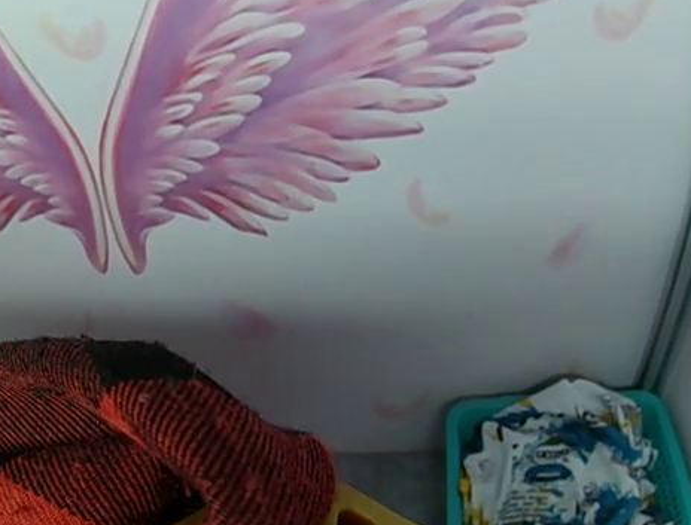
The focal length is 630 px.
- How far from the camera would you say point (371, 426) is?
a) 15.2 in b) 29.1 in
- b
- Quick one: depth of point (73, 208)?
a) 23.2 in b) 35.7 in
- a
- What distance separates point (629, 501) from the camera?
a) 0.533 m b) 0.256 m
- a
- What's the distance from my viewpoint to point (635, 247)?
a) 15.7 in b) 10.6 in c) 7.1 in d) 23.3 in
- d
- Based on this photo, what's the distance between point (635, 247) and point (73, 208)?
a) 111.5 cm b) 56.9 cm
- b
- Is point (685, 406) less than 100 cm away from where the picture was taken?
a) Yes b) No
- a
